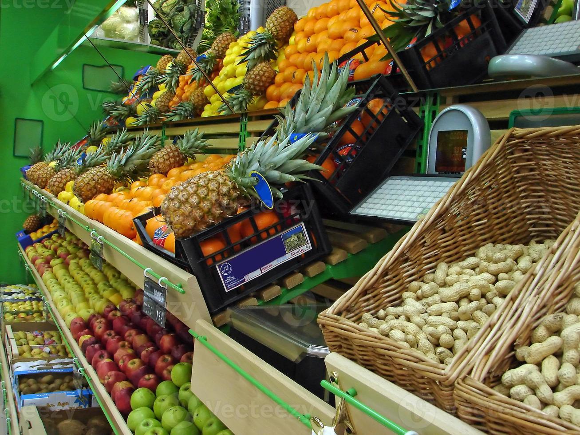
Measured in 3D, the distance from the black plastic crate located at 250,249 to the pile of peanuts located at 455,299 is 0.49m.
